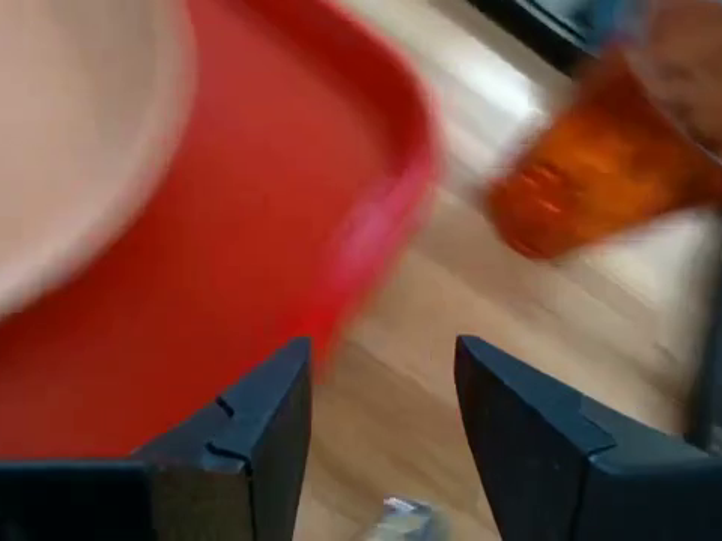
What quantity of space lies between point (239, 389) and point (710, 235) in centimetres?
36.9

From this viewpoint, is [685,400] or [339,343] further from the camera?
[685,400]

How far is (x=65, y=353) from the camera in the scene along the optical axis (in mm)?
183

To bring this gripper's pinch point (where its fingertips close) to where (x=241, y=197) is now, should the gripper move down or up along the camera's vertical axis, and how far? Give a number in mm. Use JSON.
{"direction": "up", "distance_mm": 54}

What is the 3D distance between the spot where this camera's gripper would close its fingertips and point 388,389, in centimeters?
12.5

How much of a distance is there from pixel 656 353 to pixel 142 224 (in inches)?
11.46

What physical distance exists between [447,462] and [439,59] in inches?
9.36

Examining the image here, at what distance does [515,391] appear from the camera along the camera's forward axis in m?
0.08

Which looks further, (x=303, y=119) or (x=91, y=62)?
(x=303, y=119)

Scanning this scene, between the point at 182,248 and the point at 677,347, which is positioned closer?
the point at 182,248

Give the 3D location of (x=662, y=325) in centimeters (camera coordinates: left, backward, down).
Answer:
(-18.2, -30.0, 3.3)

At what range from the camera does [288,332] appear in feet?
0.70

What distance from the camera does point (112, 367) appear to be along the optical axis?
0.616 ft

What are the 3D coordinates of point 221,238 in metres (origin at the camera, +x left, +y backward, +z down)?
(0.063, -0.220, -0.015)

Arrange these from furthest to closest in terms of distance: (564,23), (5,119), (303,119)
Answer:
(564,23) → (303,119) → (5,119)

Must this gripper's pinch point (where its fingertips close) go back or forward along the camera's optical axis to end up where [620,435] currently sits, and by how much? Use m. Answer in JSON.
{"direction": "back", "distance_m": 0.045}

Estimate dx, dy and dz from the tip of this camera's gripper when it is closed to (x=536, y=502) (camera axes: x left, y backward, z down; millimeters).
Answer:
(-19, 38, 15)

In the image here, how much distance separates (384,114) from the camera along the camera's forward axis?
27.2 centimetres

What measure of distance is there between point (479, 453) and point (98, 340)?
0.521 feet

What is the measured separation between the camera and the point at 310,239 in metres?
0.24

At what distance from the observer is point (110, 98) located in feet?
0.69

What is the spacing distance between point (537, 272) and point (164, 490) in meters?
0.27

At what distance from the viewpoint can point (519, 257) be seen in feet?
0.92

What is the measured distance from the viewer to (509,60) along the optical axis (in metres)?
0.33

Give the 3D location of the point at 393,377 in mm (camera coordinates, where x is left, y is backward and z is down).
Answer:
(-15, -231, 51)

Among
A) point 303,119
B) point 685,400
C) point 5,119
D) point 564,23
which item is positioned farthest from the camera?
point 564,23

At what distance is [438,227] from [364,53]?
0.10 m
